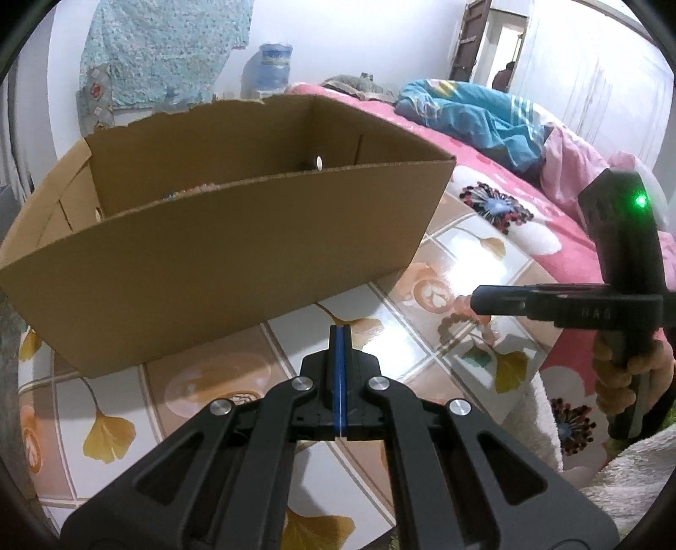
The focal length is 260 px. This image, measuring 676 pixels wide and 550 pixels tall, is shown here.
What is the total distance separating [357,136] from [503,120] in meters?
0.659

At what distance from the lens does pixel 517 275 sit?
0.238 metres

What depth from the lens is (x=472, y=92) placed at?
62.2 cm

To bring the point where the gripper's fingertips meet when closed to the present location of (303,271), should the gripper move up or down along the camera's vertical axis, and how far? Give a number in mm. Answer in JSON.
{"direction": "up", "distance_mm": 33}

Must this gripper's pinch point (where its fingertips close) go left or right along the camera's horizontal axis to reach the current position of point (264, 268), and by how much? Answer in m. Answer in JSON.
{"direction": "left", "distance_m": 0.041}

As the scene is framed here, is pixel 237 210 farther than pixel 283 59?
No

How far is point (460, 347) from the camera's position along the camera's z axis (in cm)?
18.8

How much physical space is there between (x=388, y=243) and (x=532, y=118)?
0.771 meters

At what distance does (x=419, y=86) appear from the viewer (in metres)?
0.741

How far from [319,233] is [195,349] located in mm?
115

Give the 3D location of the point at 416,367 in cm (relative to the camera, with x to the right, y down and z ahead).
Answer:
(5.5, 7.0, 17.2)

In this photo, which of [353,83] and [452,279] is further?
[353,83]

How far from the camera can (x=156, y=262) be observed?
94 mm

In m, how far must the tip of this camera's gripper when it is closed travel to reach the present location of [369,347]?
0.057

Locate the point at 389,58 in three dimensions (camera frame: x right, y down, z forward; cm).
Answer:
(47.6, -202.6, 185.6)

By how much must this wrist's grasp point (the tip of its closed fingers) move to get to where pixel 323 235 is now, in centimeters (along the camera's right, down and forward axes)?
(-0.9, -5.4, 1.3)

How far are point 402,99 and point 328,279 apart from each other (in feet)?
2.652

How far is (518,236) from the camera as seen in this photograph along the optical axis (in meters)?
0.308

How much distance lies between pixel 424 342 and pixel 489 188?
31.8 centimetres

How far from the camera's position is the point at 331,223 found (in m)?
0.140

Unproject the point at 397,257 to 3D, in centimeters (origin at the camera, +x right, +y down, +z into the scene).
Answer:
(4.9, -1.0, 21.6)

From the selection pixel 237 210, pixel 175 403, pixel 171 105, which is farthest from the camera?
pixel 171 105

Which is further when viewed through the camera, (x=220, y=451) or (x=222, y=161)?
(x=222, y=161)

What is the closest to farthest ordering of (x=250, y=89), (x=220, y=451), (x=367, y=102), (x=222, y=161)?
(x=220, y=451) → (x=222, y=161) → (x=367, y=102) → (x=250, y=89)

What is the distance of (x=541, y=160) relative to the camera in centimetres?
47.5

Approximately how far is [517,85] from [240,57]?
8.347 feet

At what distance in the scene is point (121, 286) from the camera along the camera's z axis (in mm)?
88
